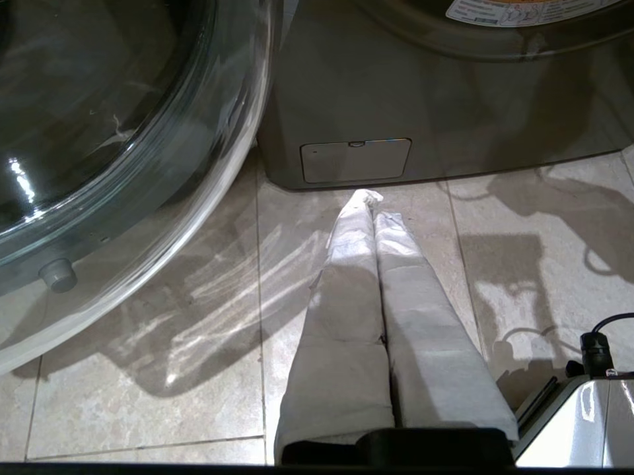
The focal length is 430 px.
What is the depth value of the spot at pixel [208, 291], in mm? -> 670
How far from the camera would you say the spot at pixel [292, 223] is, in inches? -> 27.9
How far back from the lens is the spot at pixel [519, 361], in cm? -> 61.0
